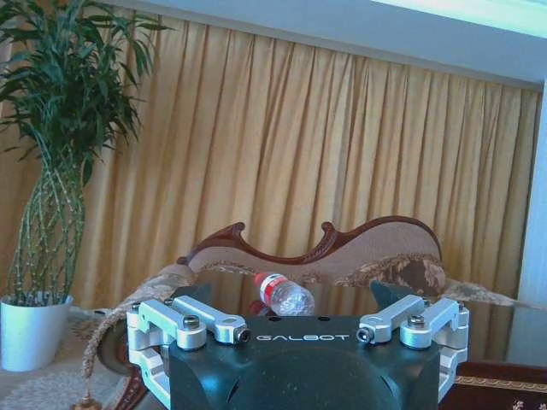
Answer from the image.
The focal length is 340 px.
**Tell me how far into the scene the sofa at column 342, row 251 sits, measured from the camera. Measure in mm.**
It's about 2159 mm away.

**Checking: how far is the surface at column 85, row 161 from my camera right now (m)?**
I'd say 2.012 m.

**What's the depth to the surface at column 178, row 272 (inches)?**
I'd say 70.8 in.

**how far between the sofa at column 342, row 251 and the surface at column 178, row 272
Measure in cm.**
Straight line: 101.7 cm.

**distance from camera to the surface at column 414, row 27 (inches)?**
The depth is 83.7 in.

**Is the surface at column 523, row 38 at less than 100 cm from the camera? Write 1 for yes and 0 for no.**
0

